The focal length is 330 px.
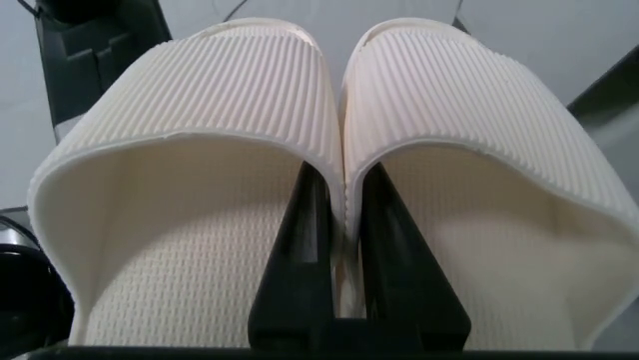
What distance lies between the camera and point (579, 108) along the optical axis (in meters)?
0.53

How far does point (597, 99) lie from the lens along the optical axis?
0.52m

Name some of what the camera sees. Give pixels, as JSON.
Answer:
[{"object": "white slippers", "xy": [201, 150]}]
